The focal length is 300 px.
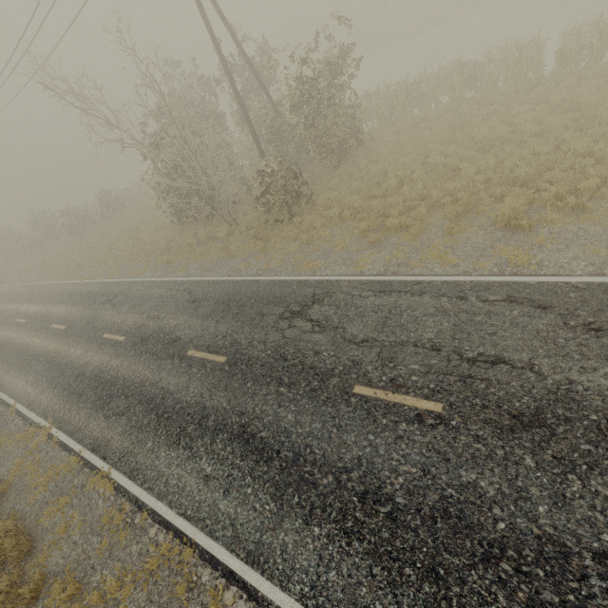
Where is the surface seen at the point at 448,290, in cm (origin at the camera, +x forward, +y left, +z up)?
(759, -362, 34)

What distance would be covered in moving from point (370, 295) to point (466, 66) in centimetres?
1684

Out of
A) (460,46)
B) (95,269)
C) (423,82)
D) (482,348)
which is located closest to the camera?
(482,348)

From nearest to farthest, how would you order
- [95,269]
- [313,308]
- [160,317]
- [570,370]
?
[570,370]
[313,308]
[160,317]
[95,269]

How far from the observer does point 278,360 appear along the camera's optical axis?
26.4 feet

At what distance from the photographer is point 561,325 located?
19.2 feet

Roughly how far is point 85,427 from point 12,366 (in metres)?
9.05

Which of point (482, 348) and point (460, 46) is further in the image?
point (460, 46)

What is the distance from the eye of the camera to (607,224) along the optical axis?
7.33 metres

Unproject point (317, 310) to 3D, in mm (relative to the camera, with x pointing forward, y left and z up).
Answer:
(8898, -403, -181)

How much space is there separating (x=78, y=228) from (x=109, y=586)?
33077 mm

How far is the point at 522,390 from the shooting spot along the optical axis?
5.30 meters

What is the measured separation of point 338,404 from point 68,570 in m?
6.84

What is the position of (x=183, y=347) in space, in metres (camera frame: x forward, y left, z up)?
(10.15, 4.01, -1.44)

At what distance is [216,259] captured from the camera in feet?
47.8

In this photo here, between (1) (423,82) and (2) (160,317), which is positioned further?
(1) (423,82)

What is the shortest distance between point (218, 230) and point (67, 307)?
32.3ft

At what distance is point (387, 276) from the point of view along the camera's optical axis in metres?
8.85

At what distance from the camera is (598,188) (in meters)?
8.41

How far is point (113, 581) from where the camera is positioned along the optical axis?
5852mm

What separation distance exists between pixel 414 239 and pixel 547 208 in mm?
3365

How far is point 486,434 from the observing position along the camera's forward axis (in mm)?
5055

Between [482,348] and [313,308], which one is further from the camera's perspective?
[313,308]
